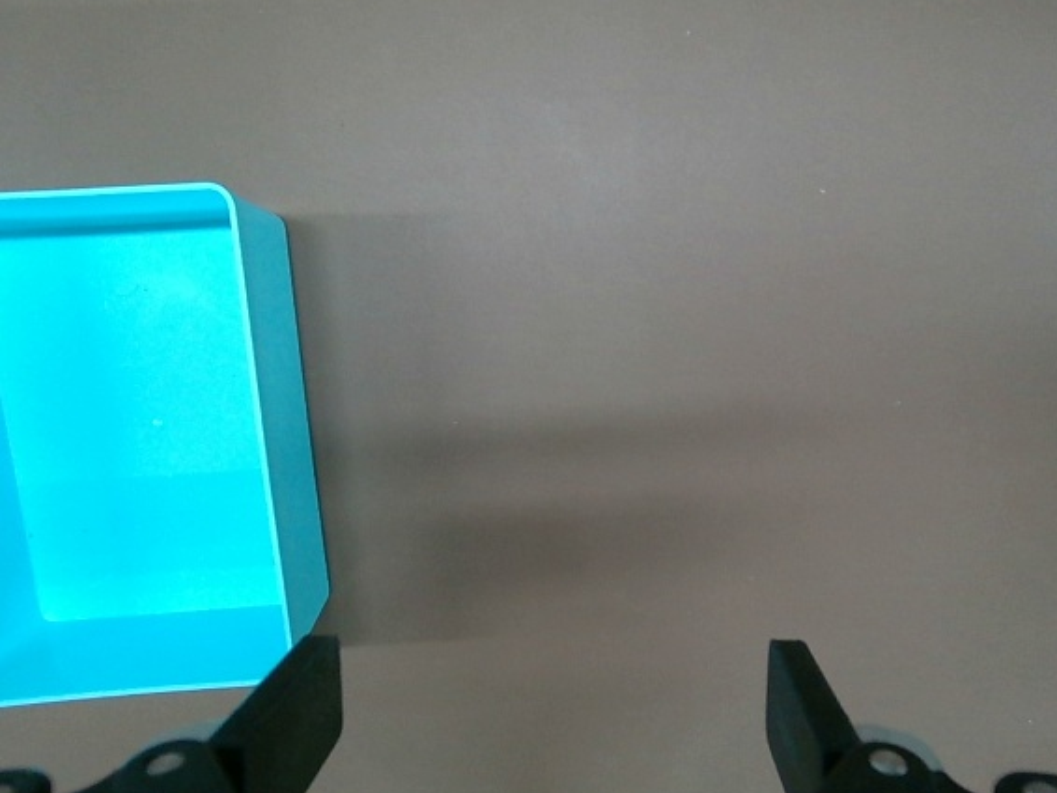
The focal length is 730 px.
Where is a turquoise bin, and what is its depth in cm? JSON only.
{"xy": [163, 568], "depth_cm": 54.0}
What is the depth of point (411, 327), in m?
0.529
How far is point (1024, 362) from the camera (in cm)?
55.5
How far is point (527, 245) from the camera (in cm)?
52.4
